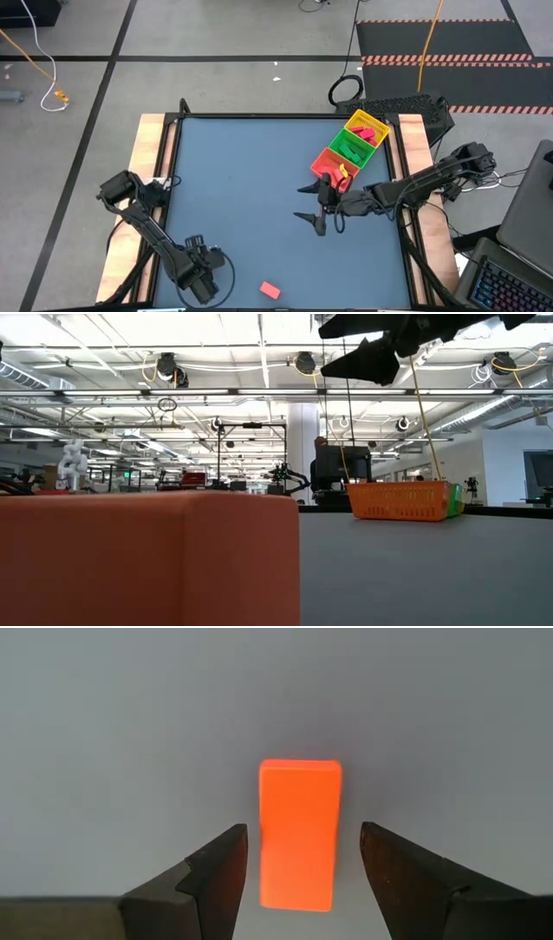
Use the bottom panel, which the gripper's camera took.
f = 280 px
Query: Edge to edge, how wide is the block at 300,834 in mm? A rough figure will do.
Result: 30 mm
